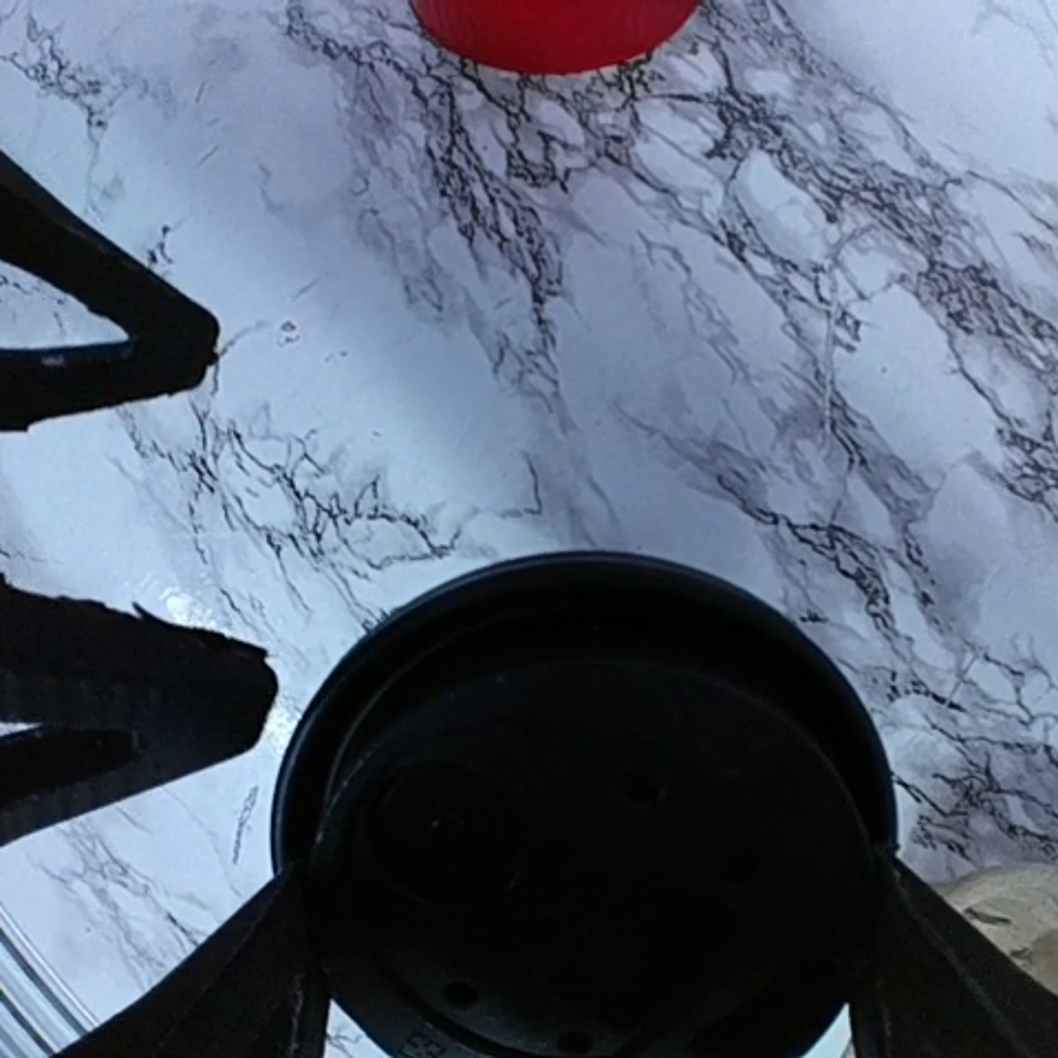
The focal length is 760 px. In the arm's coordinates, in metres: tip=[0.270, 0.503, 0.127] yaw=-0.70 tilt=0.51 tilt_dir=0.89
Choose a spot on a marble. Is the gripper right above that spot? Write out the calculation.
Marble: at (880, 314)
Spot straight below the gripper: (590, 908)
Offset right in the image ≈ 0.089 m
Offset up in the image ≈ 0.121 m
Image right, in the arm's axes = (cos(yaw), sin(yaw)) = (cos(-0.70), sin(-0.70)) = (0.765, -0.644)
Image up, in the arm's axes = (-sin(yaw), cos(yaw)) = (0.644, 0.765)
Move = offset right · image right + offset up · image up = 0.089 · (0.765, -0.644) + 0.121 · (0.644, 0.765) = (0.146, 0.035) m
Target = tip + move = (0.270, 0.503) + (0.146, 0.035) = (0.416, 0.538) m
Length of the move = √(0.146² + 0.035²) = 0.150 m
Lined up (within 0.02 m)? 0.150 ≥ 0.02, so no
